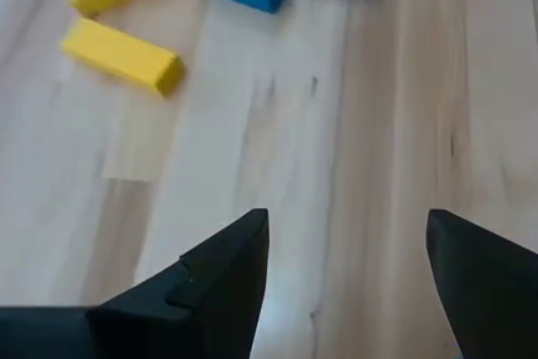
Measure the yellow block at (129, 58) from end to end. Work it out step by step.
Physical size ≈ 7.9 cm
Edge pixels: (69, 34), (180, 78)
Size in the image = sqrt((180 - 69)^2 + (78 - 34)^2) = 119 px
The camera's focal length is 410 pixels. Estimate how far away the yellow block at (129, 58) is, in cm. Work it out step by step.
Depth = focal length * physical size / size in the image = 410 * 7.9 / 119 = 27.2 cm
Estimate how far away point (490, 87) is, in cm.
24.7
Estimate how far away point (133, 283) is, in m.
0.214
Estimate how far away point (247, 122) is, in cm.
24.6
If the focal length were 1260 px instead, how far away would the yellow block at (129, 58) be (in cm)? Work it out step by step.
Depth = focal length * physical size / size in the image = 1260 * 7.9 / 119 = 83.6 cm
